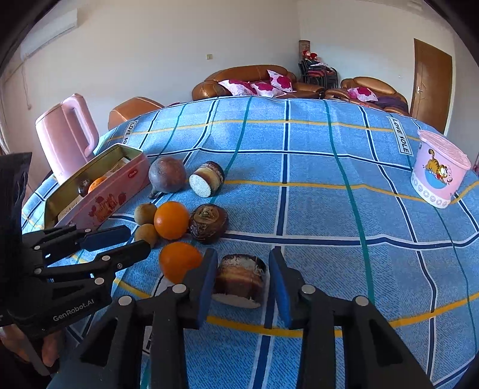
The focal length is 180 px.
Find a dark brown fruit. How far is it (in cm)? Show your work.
Pixel: (208, 220)
Edge pixels: (201, 242), (215, 205)
Apparent size = √((215 − 201)² + (242 − 205)²) = 40 px
True size ≈ 3.6 cm
Distance = focal length × true size / apparent size = 180 × 3.6 / 40 = 16.2 cm
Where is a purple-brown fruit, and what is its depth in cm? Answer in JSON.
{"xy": [167, 174], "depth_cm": 19.8}
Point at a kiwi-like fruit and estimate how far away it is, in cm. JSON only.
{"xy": [147, 232], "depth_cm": 15.5}
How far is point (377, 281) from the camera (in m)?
0.107
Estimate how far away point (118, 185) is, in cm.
20.8
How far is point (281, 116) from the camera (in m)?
0.299
